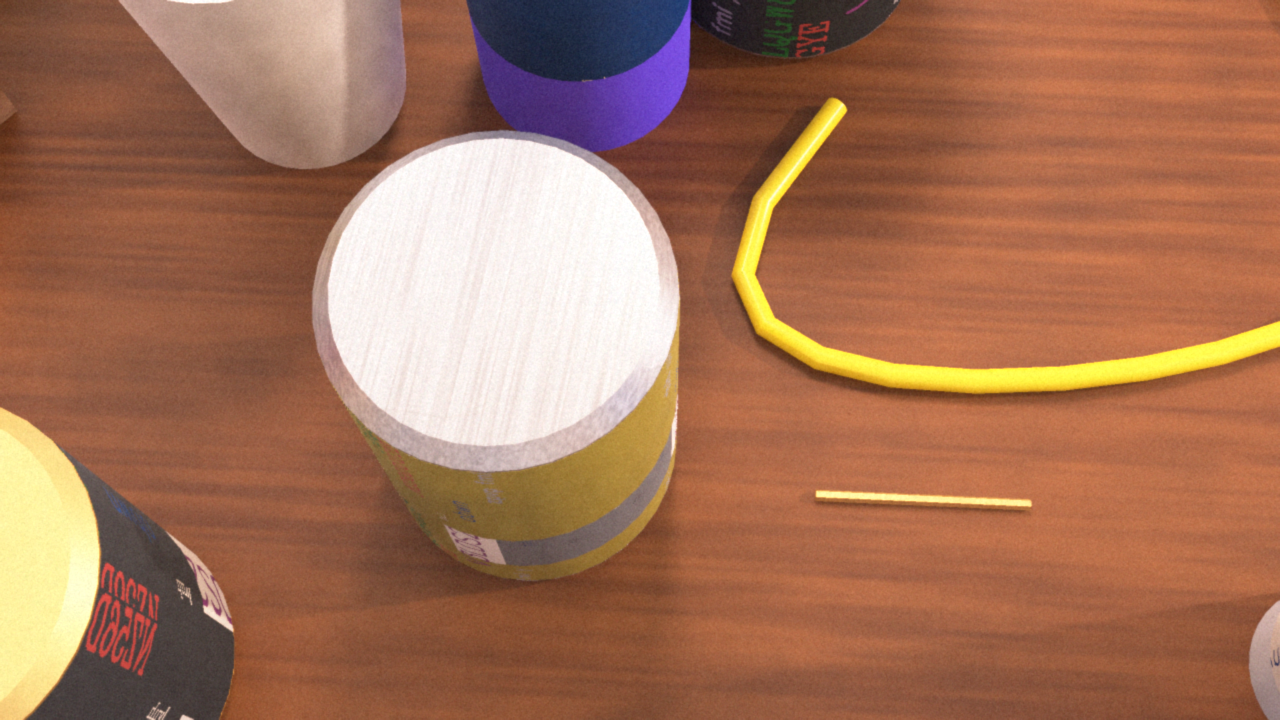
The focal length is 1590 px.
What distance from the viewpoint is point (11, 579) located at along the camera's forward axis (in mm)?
297

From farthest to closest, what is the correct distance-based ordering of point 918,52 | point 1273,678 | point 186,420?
point 918,52
point 186,420
point 1273,678

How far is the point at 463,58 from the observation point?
45.9 cm

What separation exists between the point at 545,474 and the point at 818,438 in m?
0.12

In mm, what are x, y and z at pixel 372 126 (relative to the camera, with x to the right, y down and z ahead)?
(-74, -65, 439)

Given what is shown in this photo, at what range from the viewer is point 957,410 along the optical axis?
0.42 metres

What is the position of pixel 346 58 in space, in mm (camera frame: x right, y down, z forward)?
(-73, -75, 395)

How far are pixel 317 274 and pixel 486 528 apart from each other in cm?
7.0

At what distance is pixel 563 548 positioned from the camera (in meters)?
0.38

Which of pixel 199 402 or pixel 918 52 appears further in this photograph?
pixel 918 52

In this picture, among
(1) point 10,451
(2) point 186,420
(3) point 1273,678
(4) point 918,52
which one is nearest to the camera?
(1) point 10,451

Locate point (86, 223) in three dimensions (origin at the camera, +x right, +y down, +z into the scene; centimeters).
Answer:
(-15.4, -3.8, 44.3)

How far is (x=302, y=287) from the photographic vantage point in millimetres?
435

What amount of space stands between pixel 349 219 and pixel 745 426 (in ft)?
0.46

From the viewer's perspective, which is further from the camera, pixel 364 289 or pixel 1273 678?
pixel 1273 678

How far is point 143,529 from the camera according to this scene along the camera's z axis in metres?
0.34

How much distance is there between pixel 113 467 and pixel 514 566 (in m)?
0.12

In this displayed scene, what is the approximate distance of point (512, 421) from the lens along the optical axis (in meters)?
0.31

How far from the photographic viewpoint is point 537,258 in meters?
0.32

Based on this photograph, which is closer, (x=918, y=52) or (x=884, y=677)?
(x=884, y=677)

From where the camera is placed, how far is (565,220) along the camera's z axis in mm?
320

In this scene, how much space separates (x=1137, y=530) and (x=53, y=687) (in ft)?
0.87

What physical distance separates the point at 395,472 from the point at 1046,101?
0.23m
